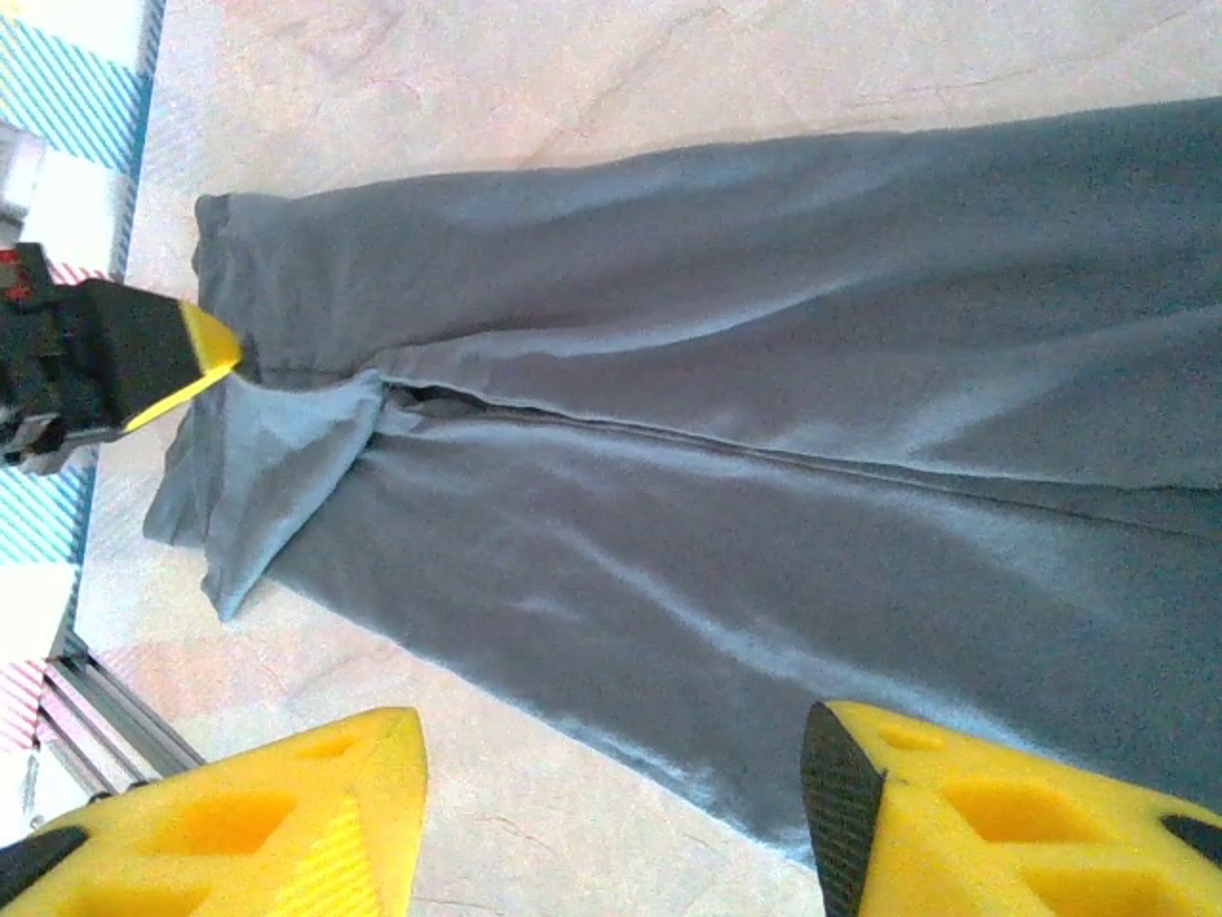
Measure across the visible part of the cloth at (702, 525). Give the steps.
Real span: about 24.7 cm
Endpoints: (668, 153), (729, 821)
Apparent span = sqrt((729 - 668)^2 + (821 - 153)^2) = 671 px
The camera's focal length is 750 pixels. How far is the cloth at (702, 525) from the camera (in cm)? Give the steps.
Distance from the camera = focal length * real span / apparent span = 750 * 24.7 / 671 = 27.6 cm
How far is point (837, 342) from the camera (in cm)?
24.6
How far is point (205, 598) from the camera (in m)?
0.495
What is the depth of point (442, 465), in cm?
35.7
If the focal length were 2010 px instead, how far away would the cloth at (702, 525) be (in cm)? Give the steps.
Distance from the camera = focal length * real span / apparent span = 2010 * 24.7 / 671 = 74.0 cm
